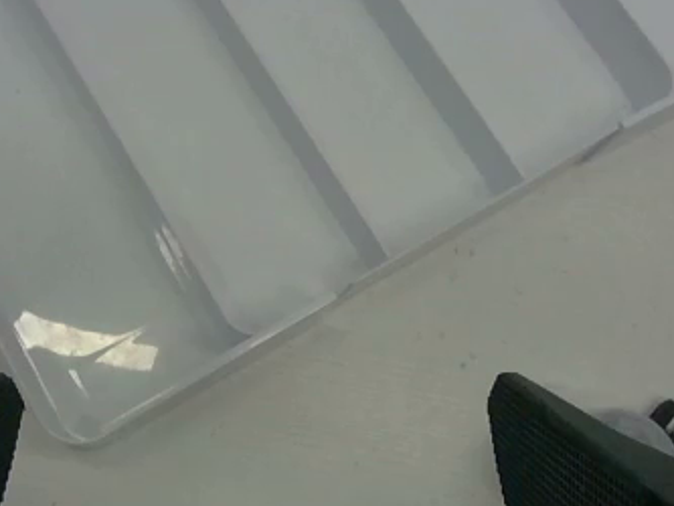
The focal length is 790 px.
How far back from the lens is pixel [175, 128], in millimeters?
It's 399 millimeters away.
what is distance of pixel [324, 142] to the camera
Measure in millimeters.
410 millimeters, roughly.
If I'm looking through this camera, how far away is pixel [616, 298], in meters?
Around 0.416 meters.
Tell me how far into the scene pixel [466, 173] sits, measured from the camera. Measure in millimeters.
It's 417 millimeters away.
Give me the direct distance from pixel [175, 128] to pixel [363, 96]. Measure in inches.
It's about 3.9 inches.
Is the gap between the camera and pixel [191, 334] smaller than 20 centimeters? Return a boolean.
false
